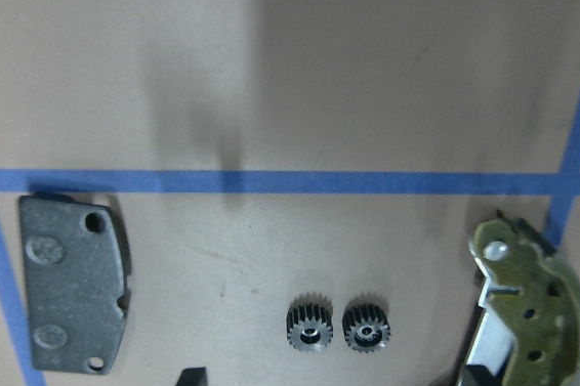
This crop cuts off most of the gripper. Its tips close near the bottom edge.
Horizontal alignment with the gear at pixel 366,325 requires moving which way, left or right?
right
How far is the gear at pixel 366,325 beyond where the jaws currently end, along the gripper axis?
5.8 centimeters
